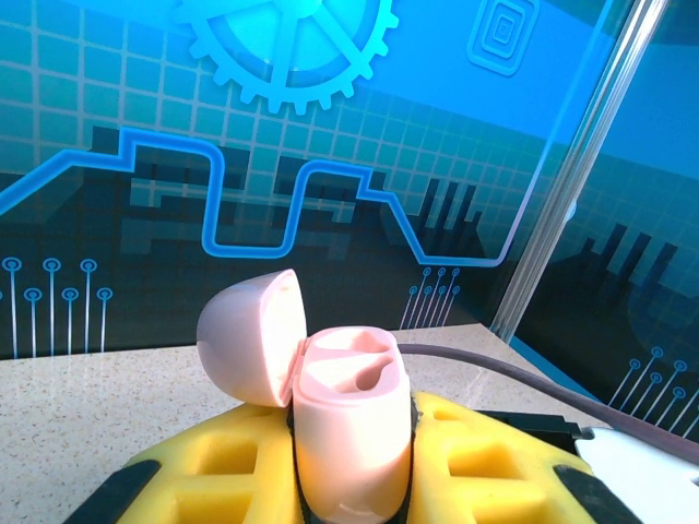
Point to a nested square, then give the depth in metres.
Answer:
(509, 31), 0.644 metres

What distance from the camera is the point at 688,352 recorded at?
0.669m

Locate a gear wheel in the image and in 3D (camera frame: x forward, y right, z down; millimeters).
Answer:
[286,68], at (523, -77, -239)

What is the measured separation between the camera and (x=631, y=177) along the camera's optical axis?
0.747 meters

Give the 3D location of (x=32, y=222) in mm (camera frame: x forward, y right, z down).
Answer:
(465, -351, -43)

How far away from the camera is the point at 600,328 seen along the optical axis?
0.789 meters

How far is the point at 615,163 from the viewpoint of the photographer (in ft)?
2.530

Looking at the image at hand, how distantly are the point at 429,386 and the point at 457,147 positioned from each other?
390mm

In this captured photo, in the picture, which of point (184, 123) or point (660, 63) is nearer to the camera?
point (184, 123)

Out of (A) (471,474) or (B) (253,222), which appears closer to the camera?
(A) (471,474)

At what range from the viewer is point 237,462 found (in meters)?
0.069

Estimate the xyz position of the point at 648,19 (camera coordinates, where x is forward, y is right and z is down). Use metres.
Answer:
(0.714, 0.507, -0.411)

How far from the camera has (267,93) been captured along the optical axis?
525mm

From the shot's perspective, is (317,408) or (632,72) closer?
(317,408)

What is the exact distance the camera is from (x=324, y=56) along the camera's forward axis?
21.17 inches

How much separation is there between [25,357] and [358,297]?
0.474m

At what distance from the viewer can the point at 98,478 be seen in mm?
403

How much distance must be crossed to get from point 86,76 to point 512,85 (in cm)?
60.6

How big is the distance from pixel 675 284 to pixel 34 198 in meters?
0.912
